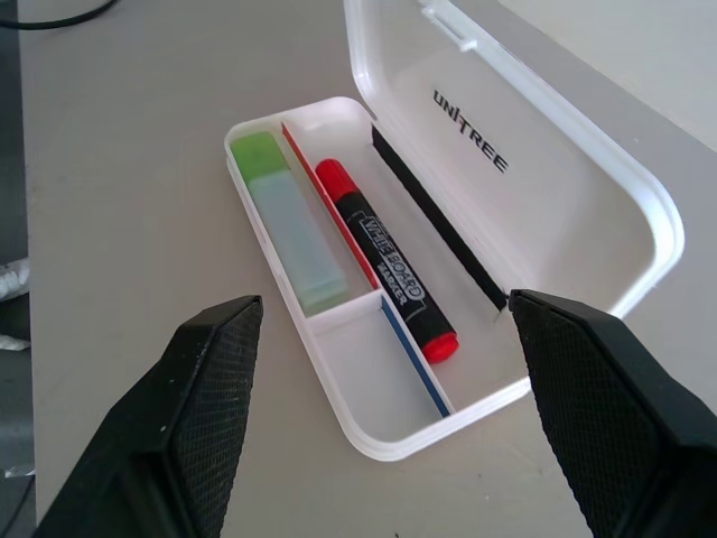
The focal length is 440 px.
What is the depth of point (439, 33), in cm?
16.1
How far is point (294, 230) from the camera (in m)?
0.218
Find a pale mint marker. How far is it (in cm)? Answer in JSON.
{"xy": [317, 279], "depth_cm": 20.4}
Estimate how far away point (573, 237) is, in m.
0.145
